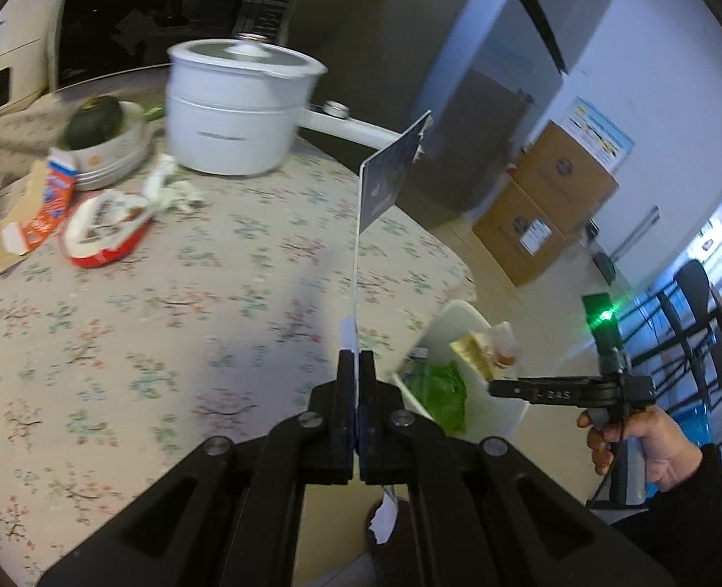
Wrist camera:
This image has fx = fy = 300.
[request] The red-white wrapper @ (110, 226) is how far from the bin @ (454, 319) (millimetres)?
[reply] The distance separating the bin @ (454, 319) and the red-white wrapper @ (110, 226) is roughly 519 mm.
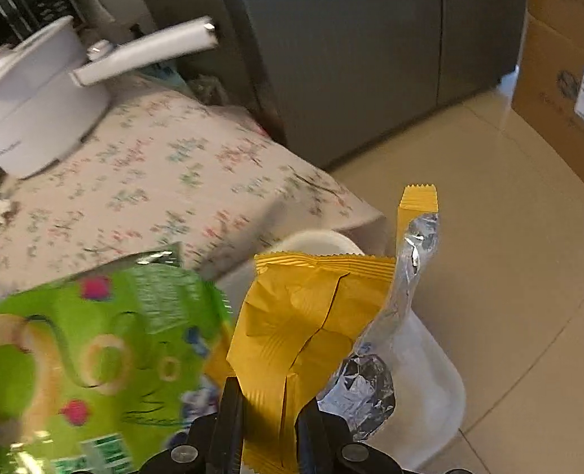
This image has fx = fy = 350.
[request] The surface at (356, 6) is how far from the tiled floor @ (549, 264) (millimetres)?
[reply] The distance separating the tiled floor @ (549, 264) and the surface at (356, 6) is roughly 566 mm.
